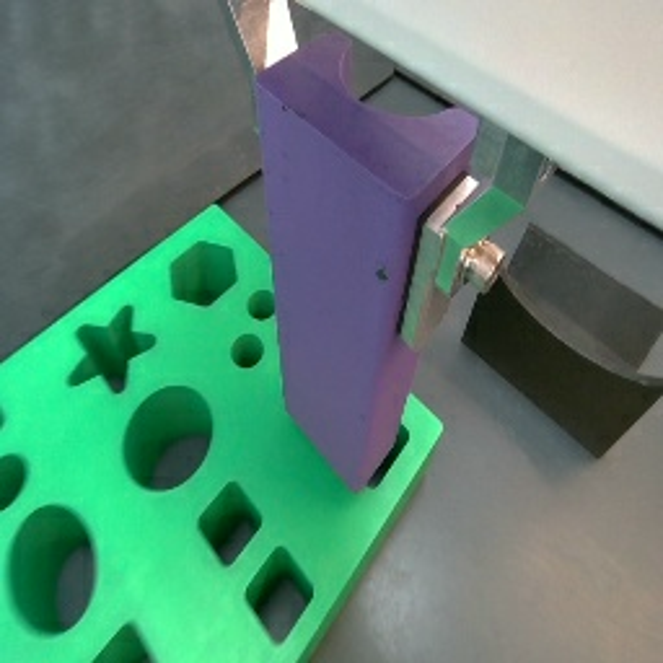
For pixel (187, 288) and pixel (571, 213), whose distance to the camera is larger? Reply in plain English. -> That's pixel (571, 213).
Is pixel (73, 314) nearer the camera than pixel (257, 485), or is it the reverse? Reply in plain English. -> Pixel (257, 485), I think.
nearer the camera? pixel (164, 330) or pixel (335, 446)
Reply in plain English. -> Pixel (335, 446) is closer.
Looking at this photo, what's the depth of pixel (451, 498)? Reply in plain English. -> 27.6 cm.
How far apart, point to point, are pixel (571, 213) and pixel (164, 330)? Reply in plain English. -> Roughly 40.9 cm.
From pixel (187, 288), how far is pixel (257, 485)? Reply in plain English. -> Just about 16.0 cm.
